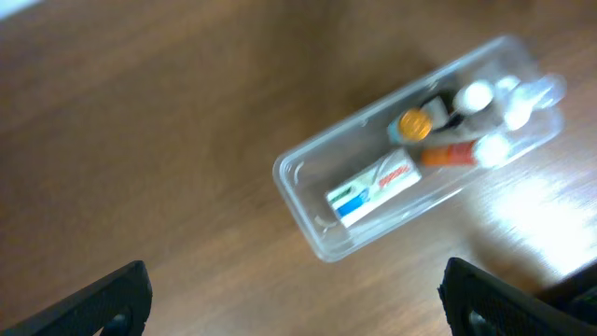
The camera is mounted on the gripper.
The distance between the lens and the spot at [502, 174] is 17.5 in.
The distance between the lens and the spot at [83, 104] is 17.1 in.
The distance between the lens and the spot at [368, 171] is 16.0 in.
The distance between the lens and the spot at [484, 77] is 16.0 in.
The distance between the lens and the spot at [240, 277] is 17.0 in.
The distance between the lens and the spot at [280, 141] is 17.3 in.
